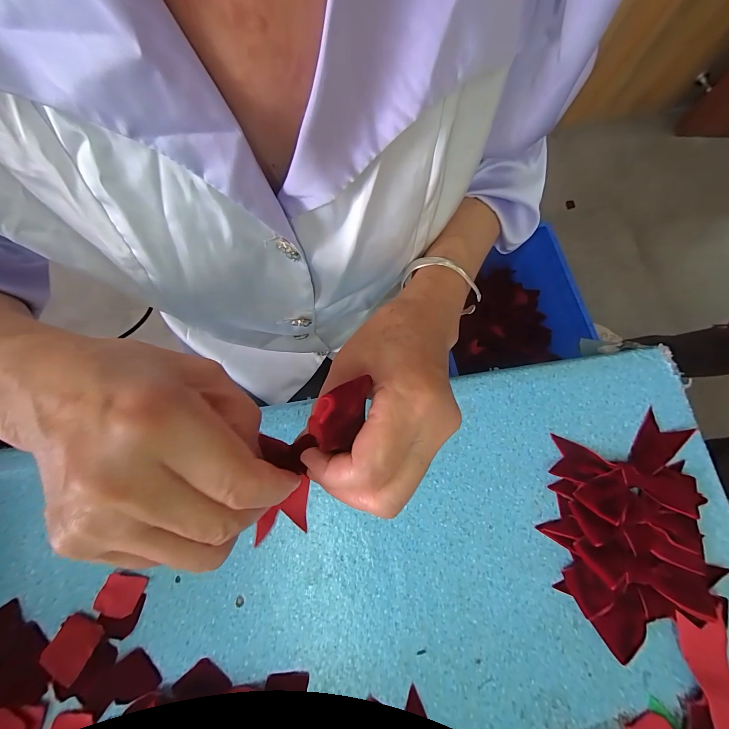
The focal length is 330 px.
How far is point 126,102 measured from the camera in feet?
0.454

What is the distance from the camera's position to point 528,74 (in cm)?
19.6

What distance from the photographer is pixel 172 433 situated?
0.119 meters

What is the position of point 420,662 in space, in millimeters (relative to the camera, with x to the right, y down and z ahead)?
(49, 260, 287)

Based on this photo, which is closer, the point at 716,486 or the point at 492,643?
the point at 492,643

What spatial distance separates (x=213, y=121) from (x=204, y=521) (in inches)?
6.95

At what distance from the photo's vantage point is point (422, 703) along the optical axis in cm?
27.8

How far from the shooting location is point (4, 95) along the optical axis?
137 mm

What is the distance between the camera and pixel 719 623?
28.3 centimetres

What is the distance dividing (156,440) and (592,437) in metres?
0.384

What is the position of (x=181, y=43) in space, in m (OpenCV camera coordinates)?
(-0.072, -0.127, 0.130)

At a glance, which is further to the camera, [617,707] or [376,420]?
[617,707]

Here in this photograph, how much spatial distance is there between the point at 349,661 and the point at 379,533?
10.5 cm

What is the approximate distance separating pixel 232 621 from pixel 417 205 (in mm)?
371

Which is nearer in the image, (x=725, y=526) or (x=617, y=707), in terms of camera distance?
(x=617, y=707)

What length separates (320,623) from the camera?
0.292m

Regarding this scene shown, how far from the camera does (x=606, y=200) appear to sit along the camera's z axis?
1231mm

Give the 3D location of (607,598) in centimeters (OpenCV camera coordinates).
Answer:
(21.7, 20.9, 29.4)

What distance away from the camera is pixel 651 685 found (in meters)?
0.287

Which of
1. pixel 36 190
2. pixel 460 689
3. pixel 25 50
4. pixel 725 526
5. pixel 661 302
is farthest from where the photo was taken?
pixel 661 302

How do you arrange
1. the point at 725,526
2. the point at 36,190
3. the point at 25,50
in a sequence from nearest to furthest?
the point at 25,50, the point at 36,190, the point at 725,526

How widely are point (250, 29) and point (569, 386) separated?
37.5cm

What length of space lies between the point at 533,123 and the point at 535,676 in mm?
434
